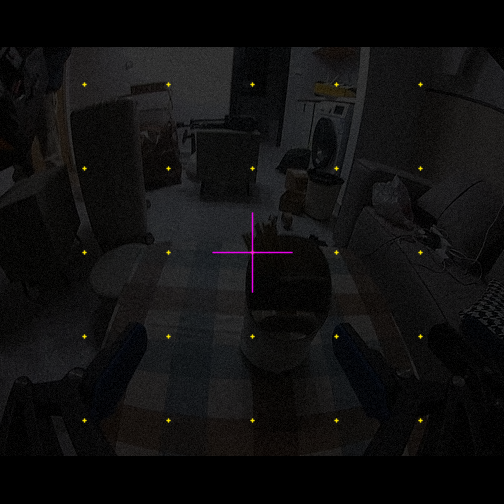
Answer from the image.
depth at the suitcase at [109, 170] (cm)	79.0
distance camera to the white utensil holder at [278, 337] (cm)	27.0
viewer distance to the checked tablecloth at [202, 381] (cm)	29.4
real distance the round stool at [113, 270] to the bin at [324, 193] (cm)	122.2
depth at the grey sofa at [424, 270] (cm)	58.5
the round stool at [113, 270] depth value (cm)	67.1
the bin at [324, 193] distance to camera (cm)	134.9
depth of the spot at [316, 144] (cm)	184.2
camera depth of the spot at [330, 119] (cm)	150.8
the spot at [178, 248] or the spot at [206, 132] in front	spot at [178, 248]
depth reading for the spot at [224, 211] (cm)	145.2
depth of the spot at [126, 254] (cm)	74.2
